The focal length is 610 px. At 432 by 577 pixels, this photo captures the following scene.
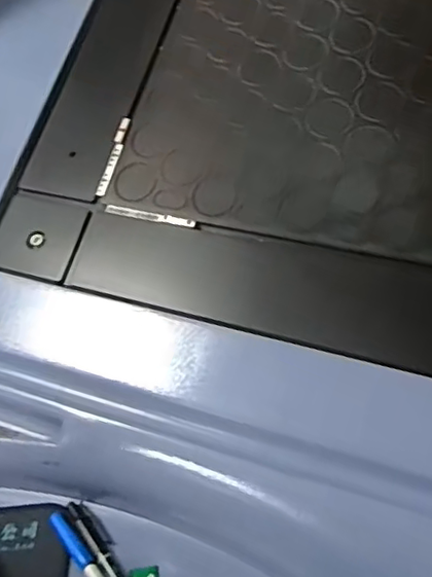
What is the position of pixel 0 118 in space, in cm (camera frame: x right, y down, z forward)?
(-22.9, -18.1, 63.8)

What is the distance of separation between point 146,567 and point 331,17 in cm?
46.4

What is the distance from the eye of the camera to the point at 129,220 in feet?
1.64

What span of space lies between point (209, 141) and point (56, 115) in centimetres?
15.0

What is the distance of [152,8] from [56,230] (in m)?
0.24

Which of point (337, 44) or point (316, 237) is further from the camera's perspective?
point (337, 44)

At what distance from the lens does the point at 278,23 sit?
533 millimetres

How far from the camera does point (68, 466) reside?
45.3 cm

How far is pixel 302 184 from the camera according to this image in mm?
470

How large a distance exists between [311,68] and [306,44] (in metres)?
0.03

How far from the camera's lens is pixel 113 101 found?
0.54m

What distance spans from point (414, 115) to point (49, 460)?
1.240ft

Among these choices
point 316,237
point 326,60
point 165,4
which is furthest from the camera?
point 165,4

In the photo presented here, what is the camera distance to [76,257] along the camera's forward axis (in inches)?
19.57

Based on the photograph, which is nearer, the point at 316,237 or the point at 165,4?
the point at 316,237

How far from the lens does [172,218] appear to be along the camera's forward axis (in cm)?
48.4

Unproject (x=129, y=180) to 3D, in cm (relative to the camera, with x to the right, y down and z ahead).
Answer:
(-7.3, -9.2, 51.2)

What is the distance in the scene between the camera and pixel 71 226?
507 millimetres

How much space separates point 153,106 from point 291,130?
12.8cm

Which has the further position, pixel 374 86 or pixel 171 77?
pixel 171 77

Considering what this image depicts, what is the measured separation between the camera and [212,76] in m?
0.53

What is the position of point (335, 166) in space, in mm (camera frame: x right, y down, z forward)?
(92, -95, 469)

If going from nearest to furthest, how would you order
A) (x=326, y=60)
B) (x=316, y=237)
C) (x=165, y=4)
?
(x=316, y=237) → (x=326, y=60) → (x=165, y=4)
